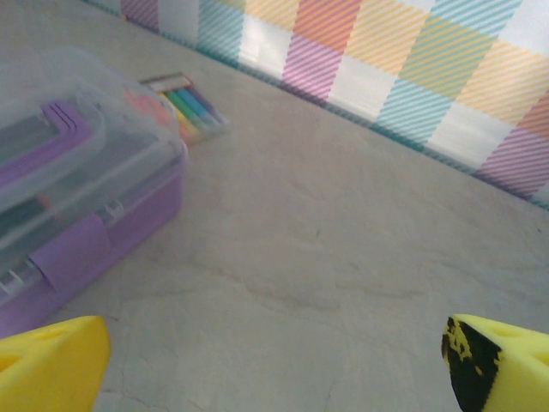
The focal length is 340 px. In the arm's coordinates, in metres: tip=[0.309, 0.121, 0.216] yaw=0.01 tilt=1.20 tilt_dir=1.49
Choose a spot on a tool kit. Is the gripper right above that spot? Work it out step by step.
Tool kit: pixel (73, 202)
Going straight down, the gripper lands: below the image
Gap right in the image ≈ -0.119 m
Gap up in the image ≈ 0.121 m
Image right, in the arm's axes = (cos(yaw), sin(yaw)) = (cos(0.01), sin(0.01)) = (1.000, 0.010)
Image up, in the arm's axes = (-sin(yaw), cos(yaw)) = (-0.010, 1.000)
Move = gap right * image right + gap up * image up = -0.119 * (1.000, 0.010) + 0.121 * (-0.010, 1.000) = (-0.120, 0.120) m
Target = tip + move = (0.309, 0.121) + (-0.120, 0.120) = (0.189, 0.241) m
Distance to move = sqrt((-0.120)^2 + 0.120^2) = 0.170 m
Lined up (within 0.02 m)? 0.170 >= 0.02, so no
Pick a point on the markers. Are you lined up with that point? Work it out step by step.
Markers: pixel (182, 105)
Going straight down, the gripper lands: below the image
Gap right in the image ≈ -0.087 m
Gap up in the image ≈ 0.372 m
Image right, in the arm's axes = (cos(yaw), sin(yaw)) = (cos(0.01), sin(0.01)) = (1.000, 0.010)
Image up, in the arm's axes = (-sin(yaw), cos(yaw)) = (-0.010, 1.000)
Move = gap right * image right + gap up * image up = -0.087 * (1.000, 0.010) + 0.372 * (-0.010, 1.000) = (-0.091, 0.371) m
Target = tip + move = (0.309, 0.121) + (-0.091, 0.371) = (0.218, 0.492) m
Distance to move = sqrt((-0.091)^2 + 0.371^2) = 0.382 m
Lined up (within 0.02 m)? 0.382 >= 0.02, so no
